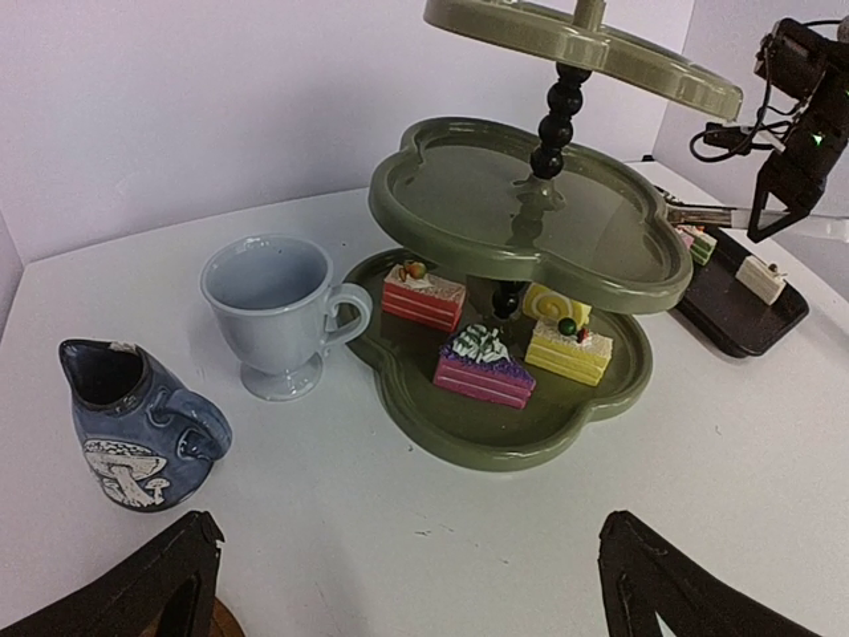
<question>To tow the white cup @ (272, 312) further from the centre of the photo, which side of it should the rope be tied to, left or right?</question>
<answer>Left.</answer>
<question>If this image were projected onto a thin screen and watched from behind the screen, would the purple-pink cake @ (484, 365) appear to the right or left of the white cup @ (272, 312)?</question>
<answer>Left.</answer>
<question>If you push the yellow cake @ (568, 348) toward the centre of the photo, on which side of it are you, right or left?</question>
<answer>Right.</answer>
<question>Turned a quarter turn clockwise, would the red cake @ (425, 295) sit above the small blue cup @ (133, 425) in the picture?</question>
<answer>No.</answer>
<question>If a cord tied at the lens exactly reached the red cake @ (425, 295), would it be too short for the small blue cup @ (133, 425)?</question>
<answer>No.</answer>
<question>Would someone who claims the small blue cup @ (133, 425) lies right of the image centre be mistaken?</question>
<answer>Yes.</answer>
